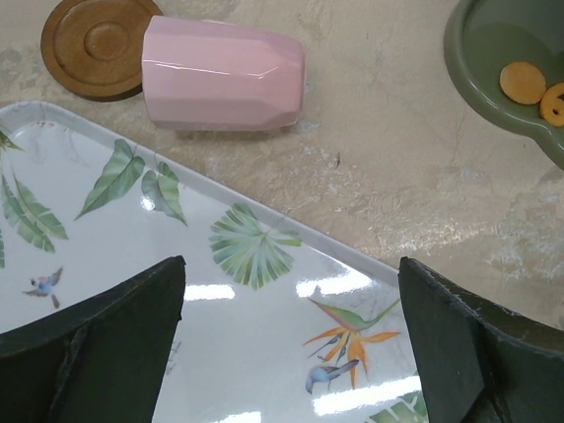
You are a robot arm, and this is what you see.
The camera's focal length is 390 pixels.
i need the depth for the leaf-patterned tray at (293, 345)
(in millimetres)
roughly 297 mm
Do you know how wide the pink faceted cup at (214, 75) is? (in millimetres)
roughly 75 mm
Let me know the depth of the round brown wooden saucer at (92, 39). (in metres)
roughly 0.34 m
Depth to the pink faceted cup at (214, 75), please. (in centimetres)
roughly 26 cm
